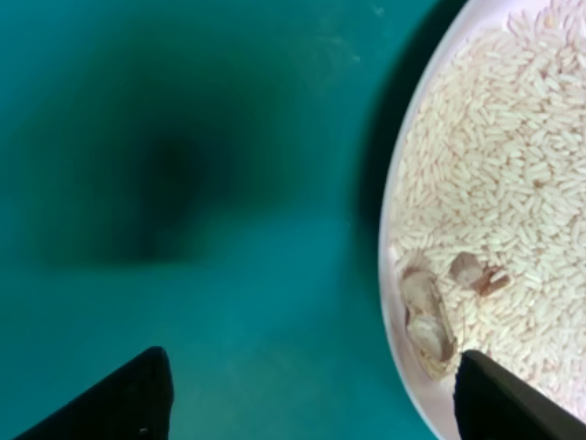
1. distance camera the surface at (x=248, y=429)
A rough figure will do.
14 centimeters.
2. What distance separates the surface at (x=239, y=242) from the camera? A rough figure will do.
13 centimeters.
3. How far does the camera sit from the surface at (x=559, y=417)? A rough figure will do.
6 centimeters.
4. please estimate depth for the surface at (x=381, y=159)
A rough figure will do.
13 centimeters.
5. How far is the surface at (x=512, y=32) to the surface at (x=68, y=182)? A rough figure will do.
12 centimeters.
